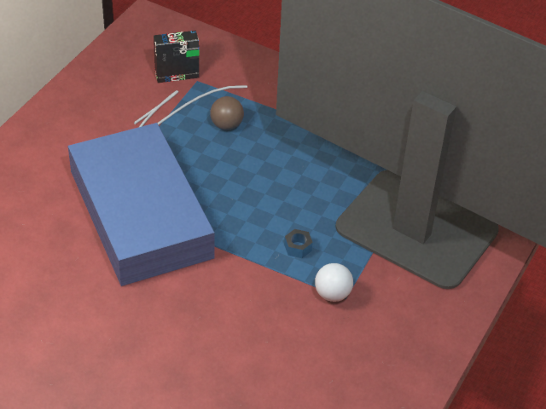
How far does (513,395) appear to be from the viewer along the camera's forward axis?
9.306ft

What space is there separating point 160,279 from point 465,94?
531 mm

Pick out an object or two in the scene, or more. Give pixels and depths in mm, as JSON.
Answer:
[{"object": "ball", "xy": [227, 113], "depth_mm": 2008}]

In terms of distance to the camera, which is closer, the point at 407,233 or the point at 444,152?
the point at 444,152

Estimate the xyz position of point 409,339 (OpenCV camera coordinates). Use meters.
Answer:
(0.198, 0.197, 1.762)

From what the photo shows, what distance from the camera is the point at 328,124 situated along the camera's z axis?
1.876 metres

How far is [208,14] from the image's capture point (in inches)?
148.58

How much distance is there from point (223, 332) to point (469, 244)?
0.415 m

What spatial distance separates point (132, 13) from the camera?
2.258 meters

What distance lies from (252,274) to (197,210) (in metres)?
0.129

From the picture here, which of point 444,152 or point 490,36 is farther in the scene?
point 444,152

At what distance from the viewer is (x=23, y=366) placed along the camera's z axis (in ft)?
5.596

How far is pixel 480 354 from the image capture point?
2.916 metres

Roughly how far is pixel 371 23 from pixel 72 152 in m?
0.533

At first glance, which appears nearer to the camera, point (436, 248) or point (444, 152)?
point (444, 152)

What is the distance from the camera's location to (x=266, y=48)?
220.1 centimetres

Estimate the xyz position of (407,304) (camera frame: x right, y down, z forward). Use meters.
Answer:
(0.200, 0.150, 1.807)

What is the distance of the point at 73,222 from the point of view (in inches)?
74.59
